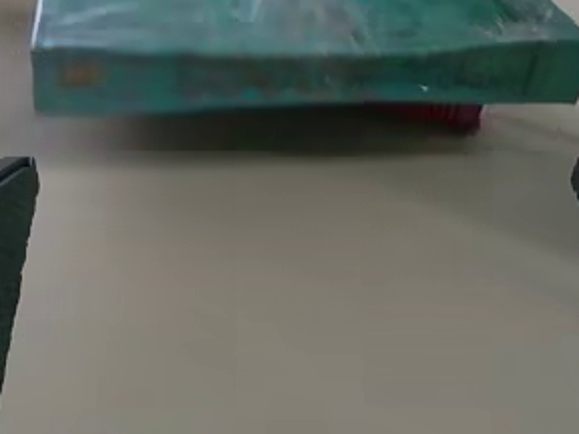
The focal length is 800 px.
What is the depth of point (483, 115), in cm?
37.0
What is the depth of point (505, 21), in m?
0.34
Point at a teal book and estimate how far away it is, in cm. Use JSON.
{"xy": [165, 13], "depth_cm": 33.0}
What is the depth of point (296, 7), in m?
0.34
